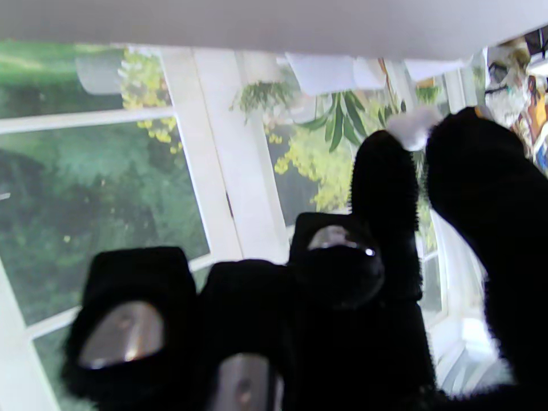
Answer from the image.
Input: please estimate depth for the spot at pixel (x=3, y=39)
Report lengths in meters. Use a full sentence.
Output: In camera coordinates, the spot at pixel (x=3, y=39) has a depth of 0.312 m.
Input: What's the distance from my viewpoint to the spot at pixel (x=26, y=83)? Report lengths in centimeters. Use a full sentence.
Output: Seen from the camera, the spot at pixel (x=26, y=83) lies at a depth of 33.5 cm.
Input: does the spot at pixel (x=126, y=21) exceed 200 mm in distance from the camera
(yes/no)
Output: Yes
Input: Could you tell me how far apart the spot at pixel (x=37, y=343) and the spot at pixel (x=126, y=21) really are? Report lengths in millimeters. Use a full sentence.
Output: The direct distance between the spot at pixel (x=37, y=343) and the spot at pixel (x=126, y=21) works out to 356 mm.
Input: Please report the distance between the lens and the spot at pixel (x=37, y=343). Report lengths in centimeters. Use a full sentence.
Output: The spot at pixel (x=37, y=343) has a depth from the camera of 34.2 cm.
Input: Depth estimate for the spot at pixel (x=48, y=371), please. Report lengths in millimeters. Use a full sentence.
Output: From the lens, the spot at pixel (x=48, y=371) is about 348 mm away.
